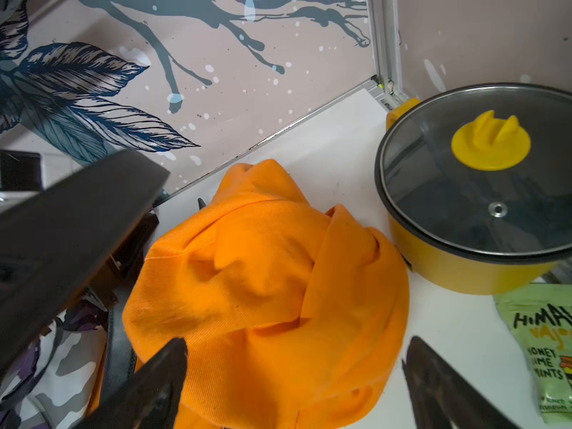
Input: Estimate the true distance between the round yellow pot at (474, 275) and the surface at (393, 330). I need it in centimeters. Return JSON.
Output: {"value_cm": 8}
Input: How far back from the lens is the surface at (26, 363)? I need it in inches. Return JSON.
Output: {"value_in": 15}
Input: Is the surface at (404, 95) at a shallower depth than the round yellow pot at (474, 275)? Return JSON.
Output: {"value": false}
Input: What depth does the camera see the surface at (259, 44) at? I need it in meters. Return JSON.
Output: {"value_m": 0.44}
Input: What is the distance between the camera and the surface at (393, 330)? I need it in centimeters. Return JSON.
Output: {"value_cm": 19}
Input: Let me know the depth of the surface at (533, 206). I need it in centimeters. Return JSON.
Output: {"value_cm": 16}
